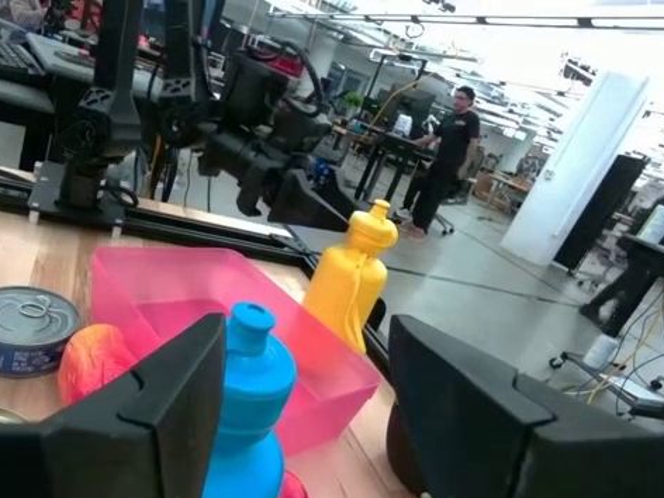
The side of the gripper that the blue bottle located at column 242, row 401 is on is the left.
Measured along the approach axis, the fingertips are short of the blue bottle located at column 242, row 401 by 0.03 metres.
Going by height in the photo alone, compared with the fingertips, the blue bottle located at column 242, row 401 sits lower.
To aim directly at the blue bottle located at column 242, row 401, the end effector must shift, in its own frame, down.
